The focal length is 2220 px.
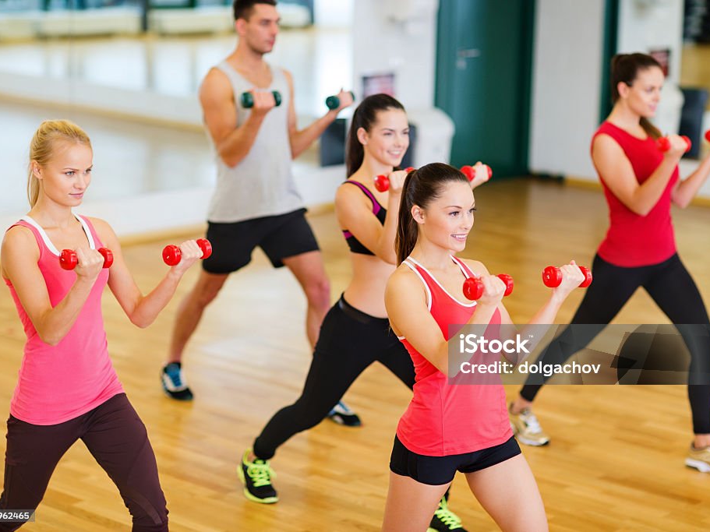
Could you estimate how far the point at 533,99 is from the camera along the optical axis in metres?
19.3

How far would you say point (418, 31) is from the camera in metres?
16.8

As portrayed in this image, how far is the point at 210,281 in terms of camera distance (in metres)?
9.09

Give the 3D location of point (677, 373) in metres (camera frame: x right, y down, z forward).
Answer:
(1.41, 0.47, 9.65)

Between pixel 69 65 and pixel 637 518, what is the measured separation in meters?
7.61

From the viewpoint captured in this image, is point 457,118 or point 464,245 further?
point 457,118

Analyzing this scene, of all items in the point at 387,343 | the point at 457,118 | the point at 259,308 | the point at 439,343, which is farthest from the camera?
the point at 457,118

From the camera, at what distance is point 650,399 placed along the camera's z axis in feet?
30.8

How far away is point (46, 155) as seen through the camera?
5.37 meters

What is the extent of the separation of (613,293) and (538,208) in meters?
9.18

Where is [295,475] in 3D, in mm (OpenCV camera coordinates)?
(-208, 737, 7797)

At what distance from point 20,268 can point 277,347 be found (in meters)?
5.37

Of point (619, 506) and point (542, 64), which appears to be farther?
point (542, 64)

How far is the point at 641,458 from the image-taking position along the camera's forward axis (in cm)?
816

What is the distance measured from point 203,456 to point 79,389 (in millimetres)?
2668

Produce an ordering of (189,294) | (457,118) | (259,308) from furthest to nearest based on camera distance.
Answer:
(457,118), (259,308), (189,294)

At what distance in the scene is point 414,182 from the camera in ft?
17.7

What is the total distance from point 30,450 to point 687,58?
13.0 metres

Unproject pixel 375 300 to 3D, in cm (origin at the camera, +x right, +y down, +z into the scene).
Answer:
(6, 10, 679)

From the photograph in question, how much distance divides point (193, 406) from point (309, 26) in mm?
7368

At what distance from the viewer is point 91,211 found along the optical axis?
558 inches

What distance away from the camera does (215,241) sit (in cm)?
901
